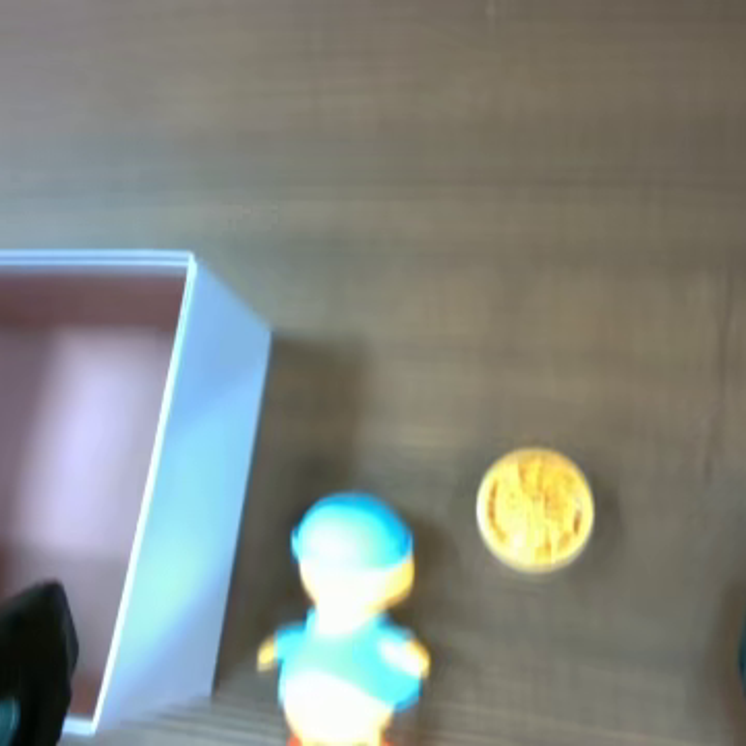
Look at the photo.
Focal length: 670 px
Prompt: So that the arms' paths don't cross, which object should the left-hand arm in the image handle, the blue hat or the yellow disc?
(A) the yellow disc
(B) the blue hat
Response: (B) the blue hat

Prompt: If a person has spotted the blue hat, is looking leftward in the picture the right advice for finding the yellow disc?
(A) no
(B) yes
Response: (A) no

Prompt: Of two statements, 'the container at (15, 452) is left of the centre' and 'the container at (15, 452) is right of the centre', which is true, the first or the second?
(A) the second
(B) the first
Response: (B) the first

